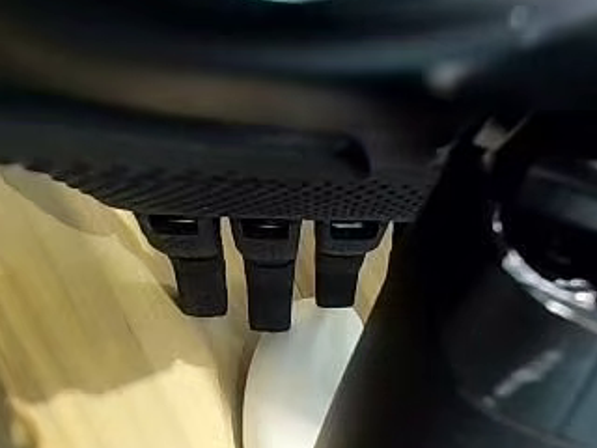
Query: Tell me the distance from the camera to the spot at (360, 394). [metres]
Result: 0.062 m
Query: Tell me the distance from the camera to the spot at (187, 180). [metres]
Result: 0.072 m
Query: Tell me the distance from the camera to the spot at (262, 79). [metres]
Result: 0.052 m
